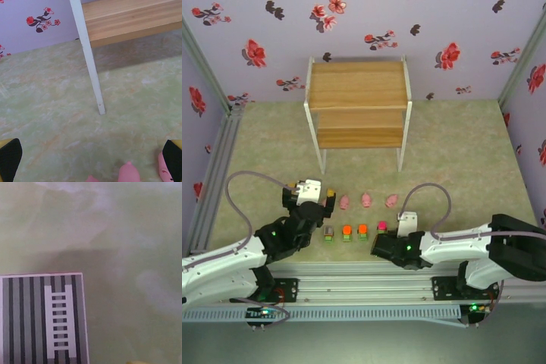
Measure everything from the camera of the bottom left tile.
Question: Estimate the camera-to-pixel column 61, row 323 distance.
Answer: Approximately 74 mm

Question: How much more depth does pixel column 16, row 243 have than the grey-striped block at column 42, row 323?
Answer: Approximately 42 mm

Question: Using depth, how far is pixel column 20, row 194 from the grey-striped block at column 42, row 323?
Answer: Approximately 73 mm

